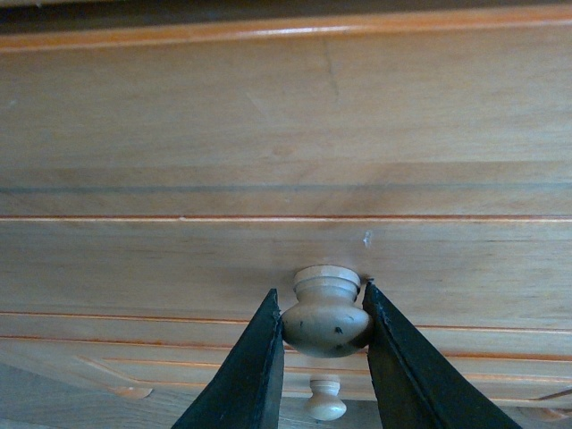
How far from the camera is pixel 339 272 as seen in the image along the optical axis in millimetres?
87

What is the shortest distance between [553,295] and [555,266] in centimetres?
1.9

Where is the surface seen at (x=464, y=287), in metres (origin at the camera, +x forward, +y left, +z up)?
(0.093, -0.047, -0.018)

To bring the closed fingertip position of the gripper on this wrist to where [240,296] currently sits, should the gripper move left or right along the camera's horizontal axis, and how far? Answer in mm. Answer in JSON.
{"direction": "left", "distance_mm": 22}

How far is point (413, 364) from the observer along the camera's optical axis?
0.069m

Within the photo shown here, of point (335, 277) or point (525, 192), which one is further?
point (335, 277)

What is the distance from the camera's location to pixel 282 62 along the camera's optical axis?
0.145 ft

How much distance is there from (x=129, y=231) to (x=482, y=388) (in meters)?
0.221

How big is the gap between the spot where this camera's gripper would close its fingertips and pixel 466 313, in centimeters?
4.9

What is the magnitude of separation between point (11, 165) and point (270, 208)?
47 mm

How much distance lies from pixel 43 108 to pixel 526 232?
0.088m

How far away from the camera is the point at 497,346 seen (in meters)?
0.136

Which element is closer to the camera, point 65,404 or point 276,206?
point 276,206

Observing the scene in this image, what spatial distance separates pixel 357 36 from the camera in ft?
0.135

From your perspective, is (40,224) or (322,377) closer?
(40,224)

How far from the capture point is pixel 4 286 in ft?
0.368

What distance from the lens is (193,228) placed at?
75 millimetres

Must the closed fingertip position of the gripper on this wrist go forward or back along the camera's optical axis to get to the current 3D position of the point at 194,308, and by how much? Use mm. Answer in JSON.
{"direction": "forward", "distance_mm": 19}

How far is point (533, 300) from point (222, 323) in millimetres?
99

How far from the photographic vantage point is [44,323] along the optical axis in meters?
0.146

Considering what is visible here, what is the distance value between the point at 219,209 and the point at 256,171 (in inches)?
0.54

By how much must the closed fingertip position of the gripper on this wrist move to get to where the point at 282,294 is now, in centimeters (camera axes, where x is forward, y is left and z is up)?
(0.4, 0.9, 0.0)

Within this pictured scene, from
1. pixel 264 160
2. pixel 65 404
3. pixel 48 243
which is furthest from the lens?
pixel 65 404

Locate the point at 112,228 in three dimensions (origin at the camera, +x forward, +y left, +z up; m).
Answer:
(0.077, 0.038, -0.002)

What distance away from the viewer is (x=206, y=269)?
92mm

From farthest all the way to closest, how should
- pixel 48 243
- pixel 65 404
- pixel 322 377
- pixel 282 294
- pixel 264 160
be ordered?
pixel 65 404 → pixel 322 377 → pixel 282 294 → pixel 48 243 → pixel 264 160

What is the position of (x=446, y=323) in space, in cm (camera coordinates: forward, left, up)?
(11.7, -5.3, -3.5)
